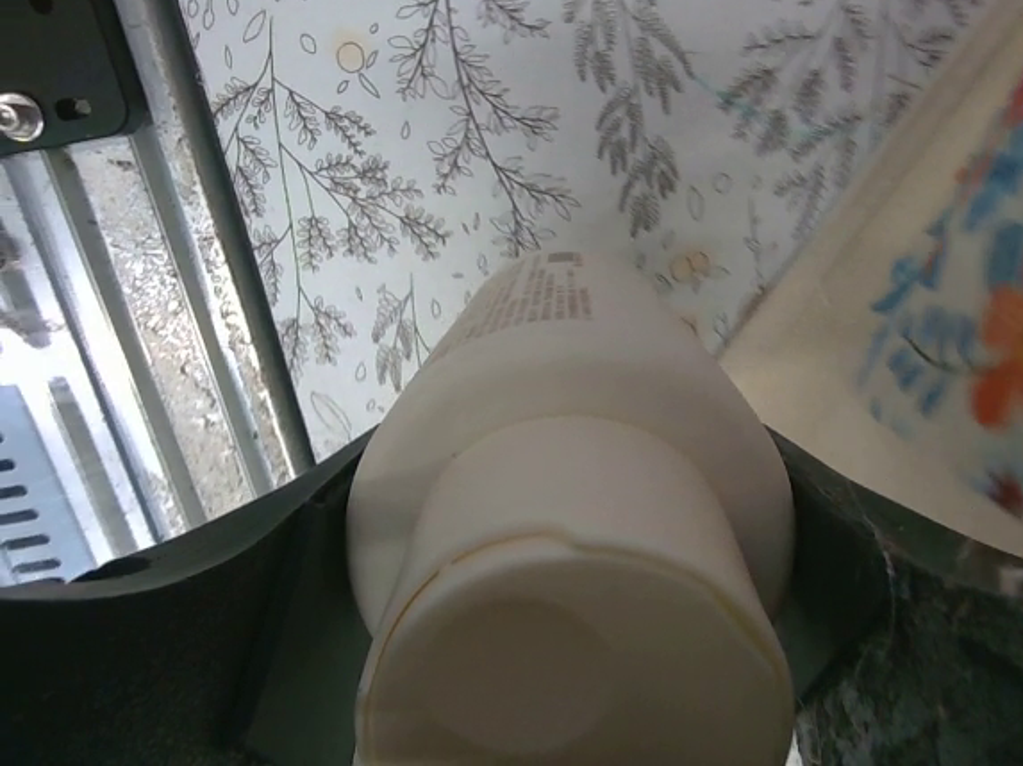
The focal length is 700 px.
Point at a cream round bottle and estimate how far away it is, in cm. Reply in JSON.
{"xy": [565, 445], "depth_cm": 9.5}
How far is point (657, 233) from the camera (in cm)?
24.3
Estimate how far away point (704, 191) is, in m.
0.239
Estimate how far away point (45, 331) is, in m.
0.246
